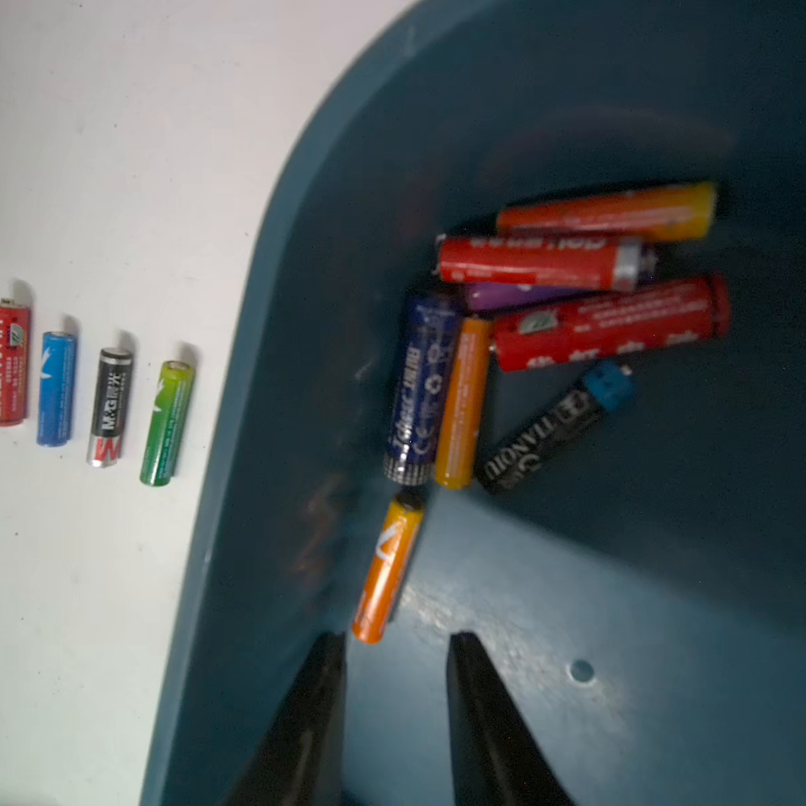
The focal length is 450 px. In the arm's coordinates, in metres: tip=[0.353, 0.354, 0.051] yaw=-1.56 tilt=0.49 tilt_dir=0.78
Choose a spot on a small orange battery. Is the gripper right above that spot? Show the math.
Small orange battery: pixel (387, 569)
Spot straight below the gripper: (435, 571)
Gap right in the image ≈ -0.013 m
Gap up in the image ≈ 0.001 m
Image right, in the arm's axes = (cos(yaw), sin(yaw)) = (cos(-1.56), sin(-1.56)) = (0.011, -1.000)
Image up, in the arm's axes = (-sin(yaw), cos(yaw)) = (1.000, 0.011)
Move = gap right × image right + gap up × image up = -0.013 × (0.011, -1.000) + 0.001 × (1.000, 0.011) = (0.001, 0.013) m
New position = tip + move = (0.353, 0.354) + (0.001, 0.013) = (0.354, 0.367) m
Length of the move = √(0.001² + 0.013²) = 0.013 m
Lined up (within 0.02 m)? 0.013 < 0.02, so yes
